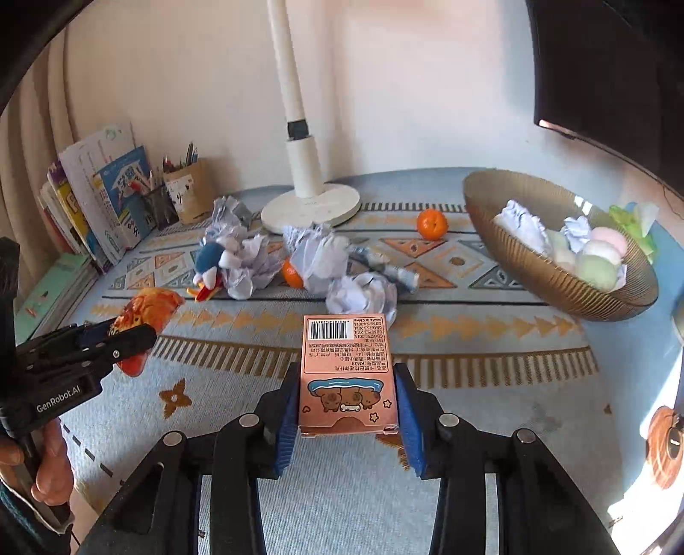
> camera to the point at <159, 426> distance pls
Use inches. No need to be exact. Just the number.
7
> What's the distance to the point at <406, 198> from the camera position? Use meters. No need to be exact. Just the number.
0.40
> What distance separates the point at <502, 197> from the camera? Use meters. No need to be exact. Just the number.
0.30
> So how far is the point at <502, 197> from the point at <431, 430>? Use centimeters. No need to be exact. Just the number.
35
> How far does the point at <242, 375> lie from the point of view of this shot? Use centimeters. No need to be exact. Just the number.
21
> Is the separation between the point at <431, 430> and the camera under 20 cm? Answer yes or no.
Yes.
